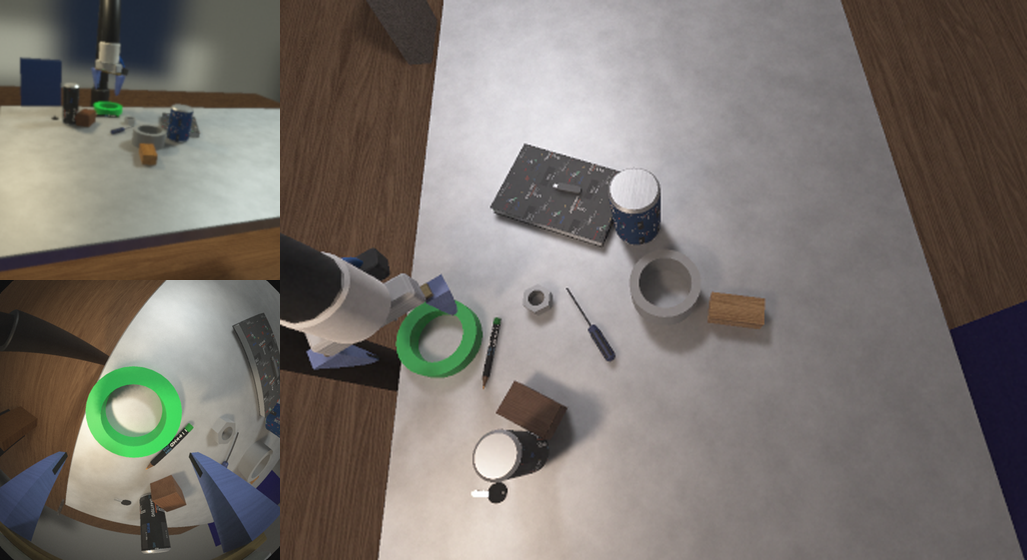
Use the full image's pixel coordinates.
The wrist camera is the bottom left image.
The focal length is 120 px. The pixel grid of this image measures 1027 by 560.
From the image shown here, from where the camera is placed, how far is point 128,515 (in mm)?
276

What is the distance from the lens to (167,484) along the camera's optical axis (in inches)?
7.31

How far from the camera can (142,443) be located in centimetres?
15.0

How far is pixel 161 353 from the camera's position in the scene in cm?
12.6

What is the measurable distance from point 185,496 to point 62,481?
87.40 inches

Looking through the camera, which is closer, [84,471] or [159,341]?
[159,341]

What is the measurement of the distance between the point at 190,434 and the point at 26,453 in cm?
252.5

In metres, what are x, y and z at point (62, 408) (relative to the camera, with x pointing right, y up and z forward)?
(-0.862, 0.125, 1.099)

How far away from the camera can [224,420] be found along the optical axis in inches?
5.78

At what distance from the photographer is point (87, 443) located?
0.561 feet

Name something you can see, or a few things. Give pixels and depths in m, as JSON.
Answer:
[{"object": "block", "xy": [167, 494], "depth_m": 0.168}, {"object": "pencil", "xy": [171, 445], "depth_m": 0.165}, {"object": "can", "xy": [153, 527], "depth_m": 0.146}, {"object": "key", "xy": [123, 502], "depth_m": 0.234}]

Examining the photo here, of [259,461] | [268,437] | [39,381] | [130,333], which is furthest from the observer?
[39,381]

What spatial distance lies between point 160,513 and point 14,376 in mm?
2089

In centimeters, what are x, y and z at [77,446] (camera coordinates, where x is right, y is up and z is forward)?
(-10.4, -4.4, 17.3)

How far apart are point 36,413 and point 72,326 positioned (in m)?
1.129

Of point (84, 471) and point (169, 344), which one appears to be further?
point (84, 471)

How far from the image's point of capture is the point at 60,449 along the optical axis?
130.2cm

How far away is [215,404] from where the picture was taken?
152 mm
